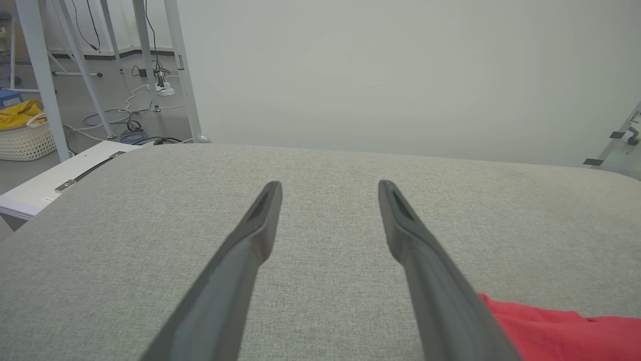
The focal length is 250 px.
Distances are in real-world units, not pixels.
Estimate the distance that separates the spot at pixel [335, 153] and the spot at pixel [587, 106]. roughly 695 mm
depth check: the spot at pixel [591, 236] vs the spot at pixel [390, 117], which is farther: The farther one is the spot at pixel [390, 117].
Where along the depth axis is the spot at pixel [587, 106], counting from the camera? Close to 593 mm.
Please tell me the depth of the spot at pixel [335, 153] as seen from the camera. Around 438 mm.
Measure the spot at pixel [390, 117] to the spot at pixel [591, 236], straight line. The distance is about 442 mm.
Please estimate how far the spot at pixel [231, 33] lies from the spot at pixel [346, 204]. Somewhere around 481 mm.
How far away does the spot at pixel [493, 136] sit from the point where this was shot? About 653 mm.
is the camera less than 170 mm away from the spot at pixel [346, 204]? No
